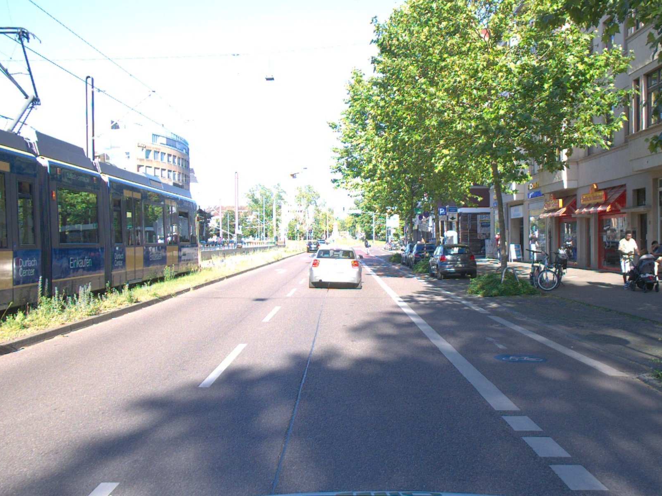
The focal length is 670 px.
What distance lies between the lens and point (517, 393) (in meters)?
7.19

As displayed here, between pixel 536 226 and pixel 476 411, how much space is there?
33.9m

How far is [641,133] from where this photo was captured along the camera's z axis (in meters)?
22.9

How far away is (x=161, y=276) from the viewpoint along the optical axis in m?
21.4

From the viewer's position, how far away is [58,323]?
1140 centimetres

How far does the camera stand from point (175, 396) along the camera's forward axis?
6.98m

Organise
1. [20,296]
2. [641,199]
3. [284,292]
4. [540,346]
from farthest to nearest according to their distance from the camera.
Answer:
1. [641,199]
2. [284,292]
3. [20,296]
4. [540,346]

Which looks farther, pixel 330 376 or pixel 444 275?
pixel 444 275

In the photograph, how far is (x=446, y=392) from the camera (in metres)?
7.25

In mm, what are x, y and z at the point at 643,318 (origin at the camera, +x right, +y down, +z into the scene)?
(6522, 1411, 13731)

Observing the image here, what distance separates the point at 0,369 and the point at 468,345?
21.6 feet

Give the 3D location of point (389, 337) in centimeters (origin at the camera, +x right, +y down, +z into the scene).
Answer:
(102, 147, 1158)

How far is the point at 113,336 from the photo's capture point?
11.4m

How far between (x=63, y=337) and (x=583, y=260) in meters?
26.1

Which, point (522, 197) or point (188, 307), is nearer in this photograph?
point (188, 307)

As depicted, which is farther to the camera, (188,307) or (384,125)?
(384,125)

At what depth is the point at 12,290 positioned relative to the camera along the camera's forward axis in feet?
38.8

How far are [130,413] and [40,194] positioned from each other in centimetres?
814

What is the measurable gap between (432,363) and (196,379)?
3.15 m

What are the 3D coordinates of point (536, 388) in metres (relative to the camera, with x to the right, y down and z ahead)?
(2.30, 1.50, 7.39)

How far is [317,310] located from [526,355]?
691 cm

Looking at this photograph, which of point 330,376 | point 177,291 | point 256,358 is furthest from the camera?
point 177,291

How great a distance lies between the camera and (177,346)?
10189 millimetres
